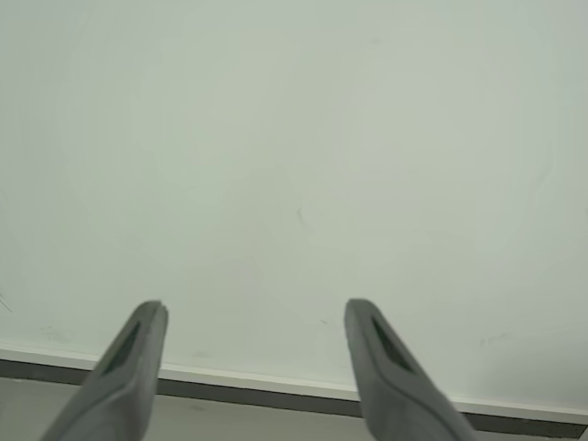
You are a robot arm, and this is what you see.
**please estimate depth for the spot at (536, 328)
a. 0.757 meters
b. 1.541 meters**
a.

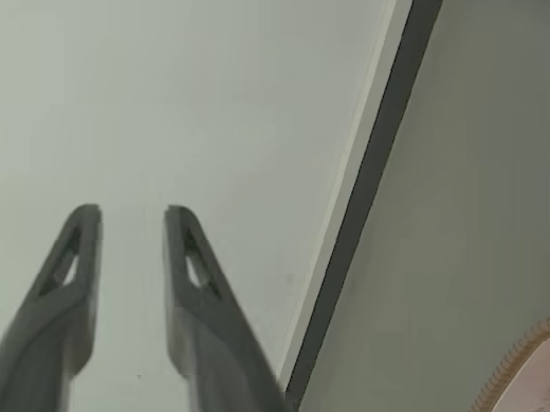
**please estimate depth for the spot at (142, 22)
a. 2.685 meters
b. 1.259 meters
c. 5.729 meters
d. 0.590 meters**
d.

